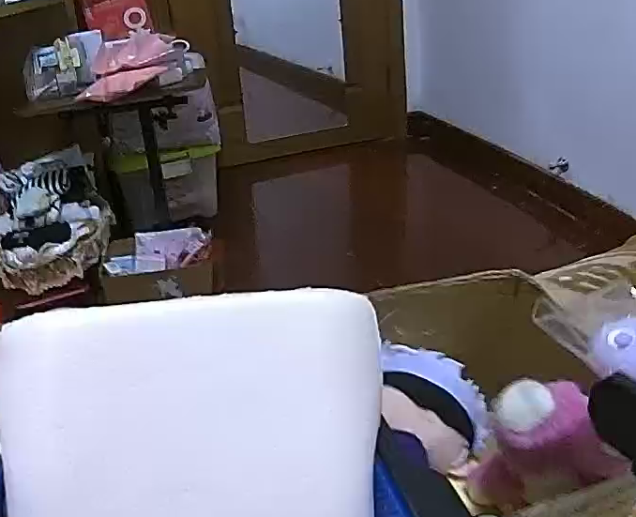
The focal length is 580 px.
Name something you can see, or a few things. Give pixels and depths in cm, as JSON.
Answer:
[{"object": "white foam block", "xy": [184, 443], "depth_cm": 8.6}, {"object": "pink plush", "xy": [540, 438], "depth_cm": 19.6}]

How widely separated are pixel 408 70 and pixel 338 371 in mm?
2271

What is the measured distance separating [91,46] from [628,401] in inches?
47.67

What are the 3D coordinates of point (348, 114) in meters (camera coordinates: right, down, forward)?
(0.125, -0.534, 2.124)

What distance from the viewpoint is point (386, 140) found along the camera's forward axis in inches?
88.45

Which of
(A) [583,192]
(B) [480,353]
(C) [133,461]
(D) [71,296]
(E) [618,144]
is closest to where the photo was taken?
(C) [133,461]

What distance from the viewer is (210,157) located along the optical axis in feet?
5.013

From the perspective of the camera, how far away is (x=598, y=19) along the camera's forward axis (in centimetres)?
130.6

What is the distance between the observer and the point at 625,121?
133.3 centimetres

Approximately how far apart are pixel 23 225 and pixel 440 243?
105.9 centimetres

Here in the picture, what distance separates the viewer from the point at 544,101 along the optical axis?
1.598m

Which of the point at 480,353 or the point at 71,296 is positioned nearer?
the point at 480,353

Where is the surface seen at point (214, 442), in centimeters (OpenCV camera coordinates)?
(-1.6, 2.9, 8.7)

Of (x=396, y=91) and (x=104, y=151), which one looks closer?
(x=104, y=151)

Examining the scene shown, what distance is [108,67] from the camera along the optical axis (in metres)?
1.026

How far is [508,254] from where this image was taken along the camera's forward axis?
59.44 inches

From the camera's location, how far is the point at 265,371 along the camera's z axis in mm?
92
